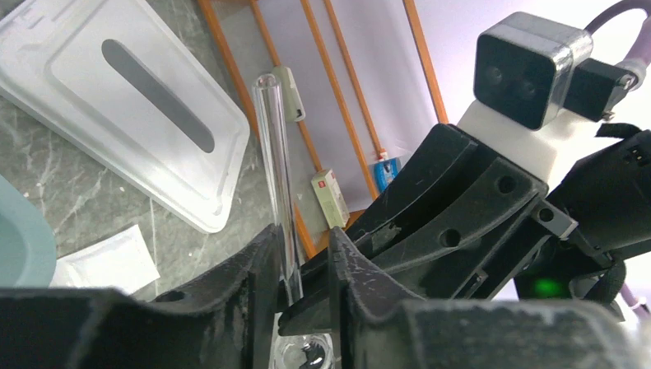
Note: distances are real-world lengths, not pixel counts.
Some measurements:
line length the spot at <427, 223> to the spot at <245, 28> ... 24.0 inches
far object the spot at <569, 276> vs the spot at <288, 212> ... the spot at <569, 276>
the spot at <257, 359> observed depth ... 3.4 inches
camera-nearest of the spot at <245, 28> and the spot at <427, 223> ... the spot at <427, 223>
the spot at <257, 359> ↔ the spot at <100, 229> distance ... 12.0 inches
